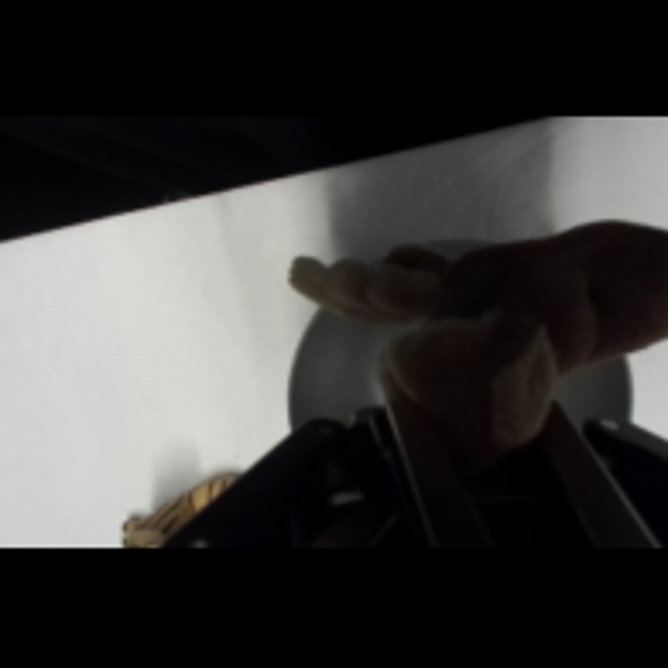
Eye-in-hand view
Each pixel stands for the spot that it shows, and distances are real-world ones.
Question: How far is the spot at pixel (210, 255) from the spot at pixel (587, 405)?
Answer: about 0.248 meters

Question: Are the camera and the spot at pixel (210, 255) more than 0.2 meters apart?
Answer: yes

Question: How far is the spot at pixel (214, 457) from where the picture was taken?
Answer: about 0.311 meters

